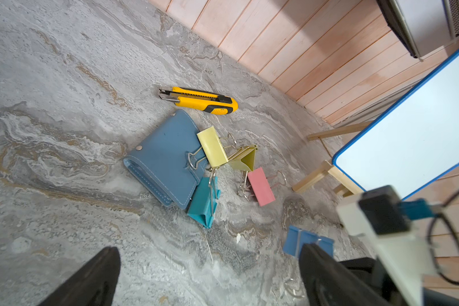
After applying np.flipud to the image, which would appear higher, the wallet at <156, 162> or the teal clip at <200, 213>? -> The teal clip
Measuring the gap starting at the wallet at <156, 162> and ending at the gripper, which direction would the ruler point, from the camera's view, right or left? -> Right
